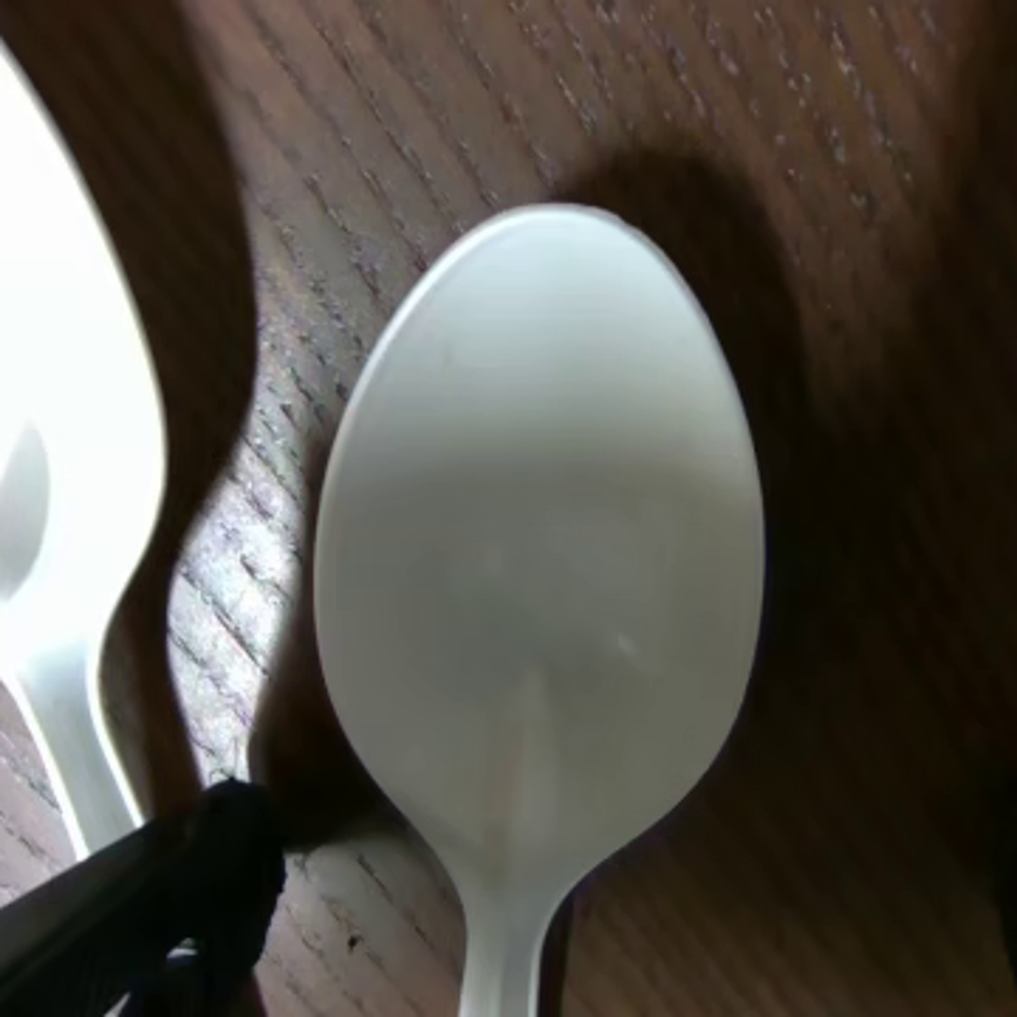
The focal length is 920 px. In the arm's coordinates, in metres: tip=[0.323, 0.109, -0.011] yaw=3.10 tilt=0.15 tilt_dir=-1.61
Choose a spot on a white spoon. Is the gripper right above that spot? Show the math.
White spoon: at (540, 512)
Spot straight below the gripper: (616, 834)
Error right in the picture: about -0.007 m
Error up in the picture: about 0.037 m
Picture right, in the arm's axes = (cos(yaw), sin(yaw)) = (cos(3.10), sin(3.10)) = (-0.999, 0.042)
Picture up, in the arm's axes = (-sin(yaw), cos(yaw)) = (-0.042, -0.999)
Move = error right * picture right + error up * picture up = -0.007 * (-0.999, 0.042) + 0.037 * (-0.042, -0.999) = (0.005, -0.037) m
Goal = tip + move = (0.323, 0.109) + (0.005, -0.037) = (0.328, 0.072) m
Length of the move = sqrt(0.005^2 + (-0.037)^2) = 0.037 m
Lined up (within 0.02 m)? 0.037 >= 0.02, so no
